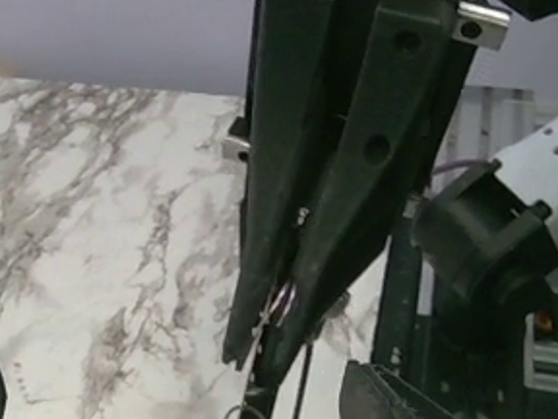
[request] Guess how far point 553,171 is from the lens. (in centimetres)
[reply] 49.1
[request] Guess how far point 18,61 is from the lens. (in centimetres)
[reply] 89.2
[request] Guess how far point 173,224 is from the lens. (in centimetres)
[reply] 69.7
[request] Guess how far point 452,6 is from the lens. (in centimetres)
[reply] 23.0
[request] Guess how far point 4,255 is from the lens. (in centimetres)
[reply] 67.6
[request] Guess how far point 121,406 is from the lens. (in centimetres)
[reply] 56.1
